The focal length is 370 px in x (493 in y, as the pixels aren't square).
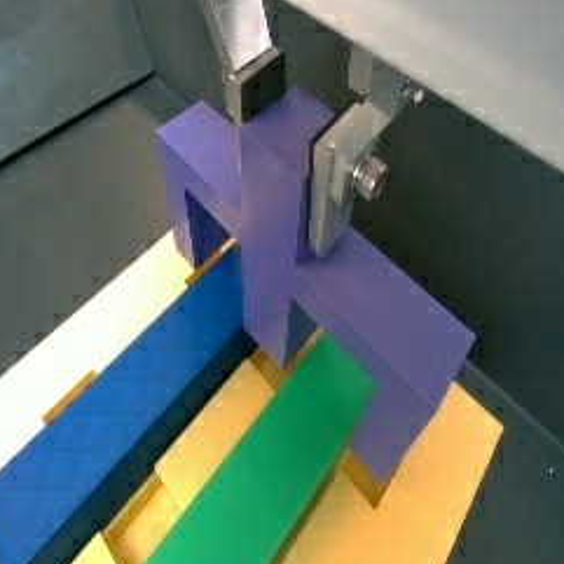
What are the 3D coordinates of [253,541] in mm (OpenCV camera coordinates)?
(-12, 84, 156)

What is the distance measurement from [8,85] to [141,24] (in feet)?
0.528

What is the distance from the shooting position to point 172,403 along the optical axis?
0.184 m

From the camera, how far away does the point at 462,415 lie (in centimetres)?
21.7

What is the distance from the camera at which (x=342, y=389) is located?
0.626 ft

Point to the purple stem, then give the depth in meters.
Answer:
(354, 305), 0.140 meters

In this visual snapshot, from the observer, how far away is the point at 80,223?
1.120ft

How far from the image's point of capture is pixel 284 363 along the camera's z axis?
192mm

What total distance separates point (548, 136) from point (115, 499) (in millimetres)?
205

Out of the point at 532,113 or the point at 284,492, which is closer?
the point at 532,113

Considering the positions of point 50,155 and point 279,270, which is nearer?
point 279,270

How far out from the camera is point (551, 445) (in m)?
0.267

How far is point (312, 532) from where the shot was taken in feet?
0.605

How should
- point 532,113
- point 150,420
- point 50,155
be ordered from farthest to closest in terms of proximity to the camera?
point 50,155 → point 150,420 → point 532,113

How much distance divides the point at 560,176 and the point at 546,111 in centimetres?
20.1

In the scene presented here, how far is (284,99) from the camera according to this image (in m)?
0.142

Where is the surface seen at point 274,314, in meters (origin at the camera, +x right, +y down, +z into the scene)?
(-0.003, 0.012, 0.175)

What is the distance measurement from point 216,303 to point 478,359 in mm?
210
